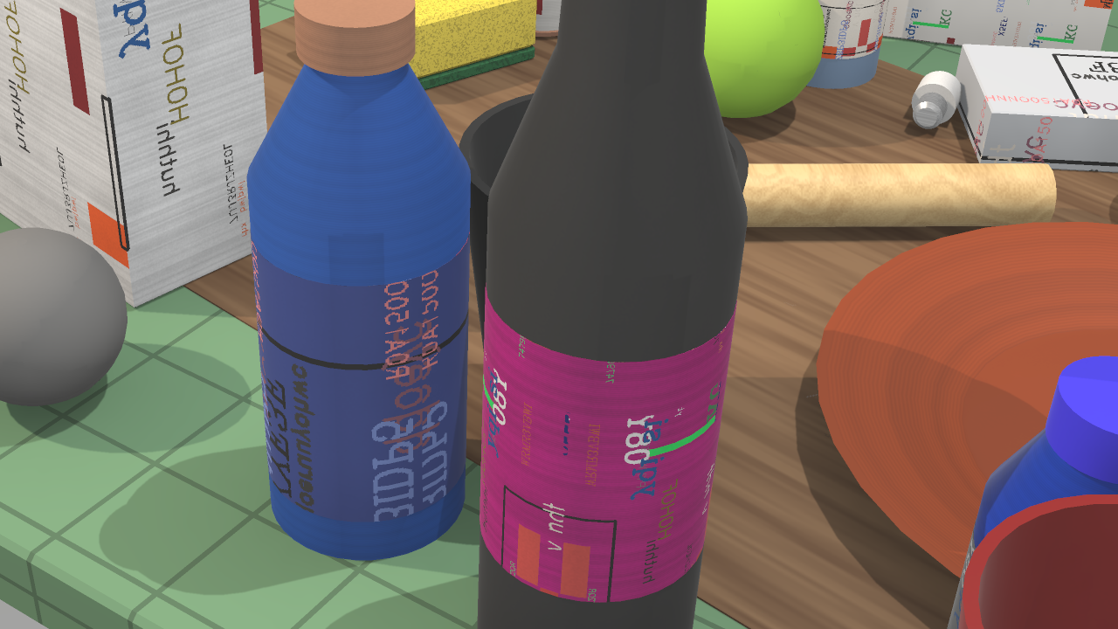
How wide do my fingers need to spread to hold the plug located at (935,99)? Tell me briefly.

It's about 19mm across.

Which lies at the greater depth: the ball located at (56,316) or the plug located at (935,99)? Tell me briefly.

The plug is deeper.

